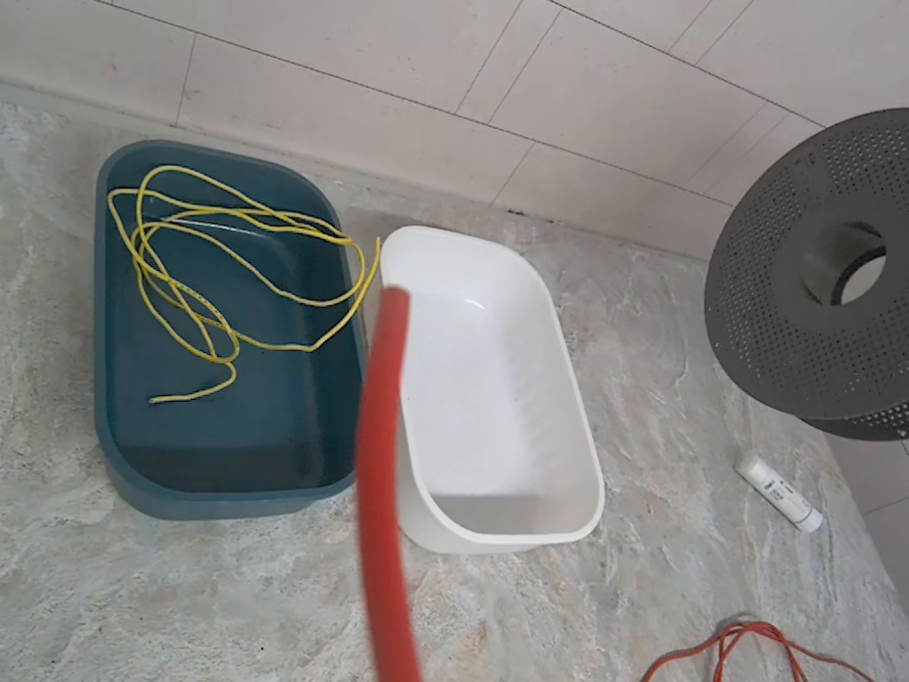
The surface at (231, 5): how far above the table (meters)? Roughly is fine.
It's 0.10 meters up.
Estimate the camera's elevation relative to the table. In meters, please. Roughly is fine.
It's 0.41 meters up.
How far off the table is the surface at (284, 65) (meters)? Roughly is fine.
It's 0.06 meters up.
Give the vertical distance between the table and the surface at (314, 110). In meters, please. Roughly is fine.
It's 0.03 meters up.
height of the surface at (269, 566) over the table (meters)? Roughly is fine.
It's 0.00 meters up.
